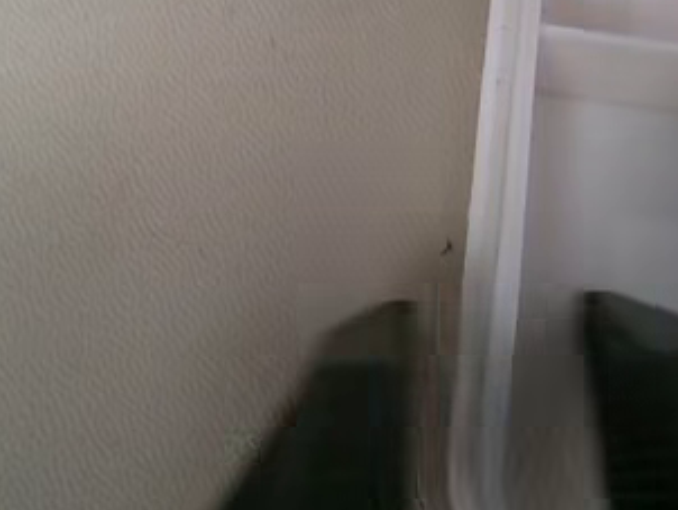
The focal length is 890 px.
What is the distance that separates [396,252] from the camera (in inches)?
4.08

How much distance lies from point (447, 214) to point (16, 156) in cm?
5.1

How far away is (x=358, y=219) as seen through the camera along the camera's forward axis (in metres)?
0.105

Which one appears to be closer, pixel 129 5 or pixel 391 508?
pixel 391 508

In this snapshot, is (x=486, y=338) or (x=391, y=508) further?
(x=486, y=338)

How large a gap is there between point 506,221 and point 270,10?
0.040 meters

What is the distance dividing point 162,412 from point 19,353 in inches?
0.70

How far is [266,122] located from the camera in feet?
0.353

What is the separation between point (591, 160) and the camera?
0.102 meters

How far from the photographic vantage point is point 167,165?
10.7 centimetres

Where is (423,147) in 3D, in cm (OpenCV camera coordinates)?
(1.0, -1.3, 10.6)

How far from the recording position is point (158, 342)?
0.339 ft

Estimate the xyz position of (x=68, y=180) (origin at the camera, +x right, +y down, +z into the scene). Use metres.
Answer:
(-0.031, -0.009, 0.107)

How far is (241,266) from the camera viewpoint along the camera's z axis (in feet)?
0.343

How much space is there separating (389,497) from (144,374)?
0.141ft

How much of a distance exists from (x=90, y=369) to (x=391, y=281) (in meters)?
0.035

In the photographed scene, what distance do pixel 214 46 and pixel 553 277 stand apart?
0.162 ft

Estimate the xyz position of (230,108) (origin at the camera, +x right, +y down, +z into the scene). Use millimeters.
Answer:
(-13, -18, 108)

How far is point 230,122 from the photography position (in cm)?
10.8

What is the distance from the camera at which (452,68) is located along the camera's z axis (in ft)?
0.353
